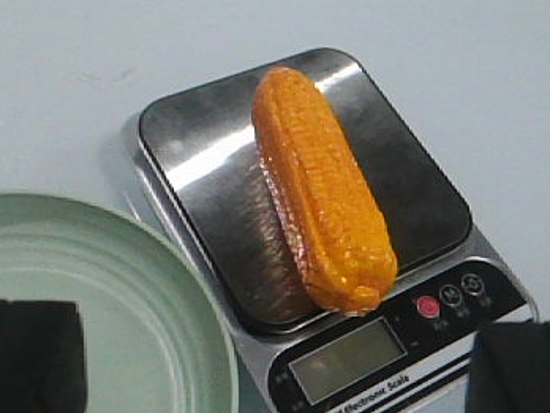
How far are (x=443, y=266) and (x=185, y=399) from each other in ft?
0.477

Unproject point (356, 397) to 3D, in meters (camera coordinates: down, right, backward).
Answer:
(0.086, 0.037, -0.351)

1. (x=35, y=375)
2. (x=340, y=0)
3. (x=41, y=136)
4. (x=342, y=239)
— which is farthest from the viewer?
(x=340, y=0)

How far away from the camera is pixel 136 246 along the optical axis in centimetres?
37.8

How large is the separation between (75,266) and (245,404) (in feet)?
0.347

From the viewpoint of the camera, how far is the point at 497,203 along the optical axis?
0.455 meters

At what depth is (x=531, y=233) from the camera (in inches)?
17.58

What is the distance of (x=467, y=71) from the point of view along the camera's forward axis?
0.511 m

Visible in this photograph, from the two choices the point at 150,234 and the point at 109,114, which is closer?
the point at 150,234

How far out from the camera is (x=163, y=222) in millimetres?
384

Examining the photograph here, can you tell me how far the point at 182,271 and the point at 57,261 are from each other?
6.4 centimetres

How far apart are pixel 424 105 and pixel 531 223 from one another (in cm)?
10.0

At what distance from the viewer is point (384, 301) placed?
0.379 metres

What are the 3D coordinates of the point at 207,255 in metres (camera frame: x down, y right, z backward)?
(0.023, -0.031, -0.361)

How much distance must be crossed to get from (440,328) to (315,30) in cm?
22.7

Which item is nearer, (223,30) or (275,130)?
(275,130)

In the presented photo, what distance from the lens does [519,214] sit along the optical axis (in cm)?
45.3

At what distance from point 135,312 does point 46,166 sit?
0.104m

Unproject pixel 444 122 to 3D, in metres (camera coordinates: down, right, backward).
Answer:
(-0.053, 0.107, -0.484)

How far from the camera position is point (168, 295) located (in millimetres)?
373

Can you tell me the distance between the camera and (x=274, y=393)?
1.132ft

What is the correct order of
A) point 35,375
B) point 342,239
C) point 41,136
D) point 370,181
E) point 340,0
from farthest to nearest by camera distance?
point 340,0, point 41,136, point 370,181, point 342,239, point 35,375

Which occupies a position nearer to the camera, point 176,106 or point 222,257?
point 222,257
